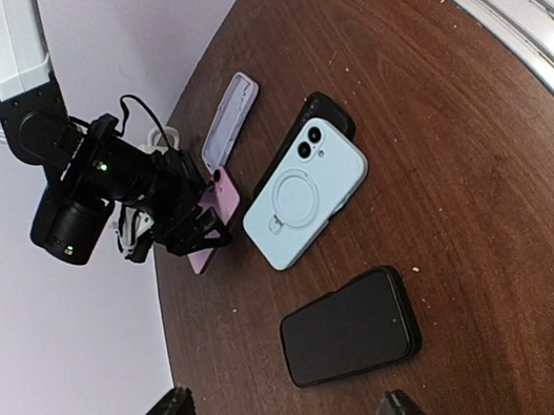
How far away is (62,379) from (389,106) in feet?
2.201

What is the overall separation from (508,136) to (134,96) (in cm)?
77.0

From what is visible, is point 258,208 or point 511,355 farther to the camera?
point 258,208

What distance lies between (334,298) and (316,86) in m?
0.225

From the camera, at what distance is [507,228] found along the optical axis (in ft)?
0.639

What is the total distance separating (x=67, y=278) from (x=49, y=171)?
465 mm

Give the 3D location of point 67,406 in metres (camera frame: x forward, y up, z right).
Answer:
(0.488, -0.349, -0.378)

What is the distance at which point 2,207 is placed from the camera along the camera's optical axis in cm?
62.9

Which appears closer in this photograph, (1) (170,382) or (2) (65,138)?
(2) (65,138)

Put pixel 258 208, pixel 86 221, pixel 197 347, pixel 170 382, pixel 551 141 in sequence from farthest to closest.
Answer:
1. pixel 170 382
2. pixel 197 347
3. pixel 258 208
4. pixel 86 221
5. pixel 551 141

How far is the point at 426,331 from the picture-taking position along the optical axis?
0.231 metres

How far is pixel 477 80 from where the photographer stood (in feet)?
0.728

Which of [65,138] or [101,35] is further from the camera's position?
[101,35]

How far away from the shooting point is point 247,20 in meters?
0.540

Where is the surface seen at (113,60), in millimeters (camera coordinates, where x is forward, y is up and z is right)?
(684, 329, -362)

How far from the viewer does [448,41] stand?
0.799 ft

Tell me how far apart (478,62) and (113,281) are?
73.6 cm

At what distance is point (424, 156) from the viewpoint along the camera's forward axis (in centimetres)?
25.5

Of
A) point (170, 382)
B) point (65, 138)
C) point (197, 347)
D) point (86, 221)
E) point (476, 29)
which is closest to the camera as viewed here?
point (476, 29)

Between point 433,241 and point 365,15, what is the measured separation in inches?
9.43

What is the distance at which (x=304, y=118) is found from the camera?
1.185 feet

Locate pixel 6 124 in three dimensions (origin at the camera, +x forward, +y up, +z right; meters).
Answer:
(0.231, 0.072, -0.225)

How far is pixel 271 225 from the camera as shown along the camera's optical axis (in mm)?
362
